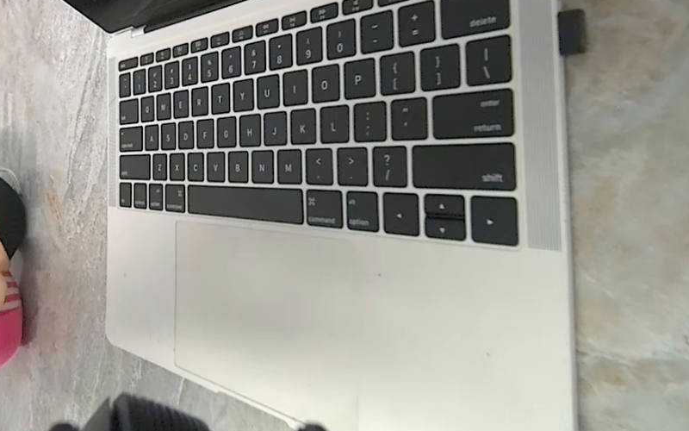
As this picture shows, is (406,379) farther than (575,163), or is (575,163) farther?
(406,379)

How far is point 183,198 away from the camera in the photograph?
1.197ft

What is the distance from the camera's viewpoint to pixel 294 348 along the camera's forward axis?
1.032 ft

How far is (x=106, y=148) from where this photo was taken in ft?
1.44

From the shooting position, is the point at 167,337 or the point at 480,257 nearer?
the point at 480,257

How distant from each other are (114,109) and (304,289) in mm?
217

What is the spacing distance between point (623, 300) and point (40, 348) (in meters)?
0.49

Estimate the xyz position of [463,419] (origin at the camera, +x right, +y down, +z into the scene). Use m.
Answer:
(0.042, 0.074, 0.264)

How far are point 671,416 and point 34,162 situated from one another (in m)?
0.52

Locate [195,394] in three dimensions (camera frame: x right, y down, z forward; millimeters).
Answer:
(-97, 105, 372)

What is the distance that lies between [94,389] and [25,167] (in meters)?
0.23

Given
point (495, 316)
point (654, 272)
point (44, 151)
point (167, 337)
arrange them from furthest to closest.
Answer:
point (44, 151), point (167, 337), point (495, 316), point (654, 272)

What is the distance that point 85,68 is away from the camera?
456 millimetres

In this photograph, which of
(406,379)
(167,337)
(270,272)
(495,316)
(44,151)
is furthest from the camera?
(44,151)

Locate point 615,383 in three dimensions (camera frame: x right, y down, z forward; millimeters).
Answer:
(86, 50, 236)

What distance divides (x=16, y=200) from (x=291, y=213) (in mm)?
363

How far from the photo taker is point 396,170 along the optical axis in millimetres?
272

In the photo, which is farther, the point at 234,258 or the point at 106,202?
the point at 106,202

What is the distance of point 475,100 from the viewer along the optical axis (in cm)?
24.9

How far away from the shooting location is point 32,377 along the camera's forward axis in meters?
0.53

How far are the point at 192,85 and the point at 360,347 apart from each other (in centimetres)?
18.1

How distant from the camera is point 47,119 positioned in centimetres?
50.4

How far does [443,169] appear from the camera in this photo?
0.851ft
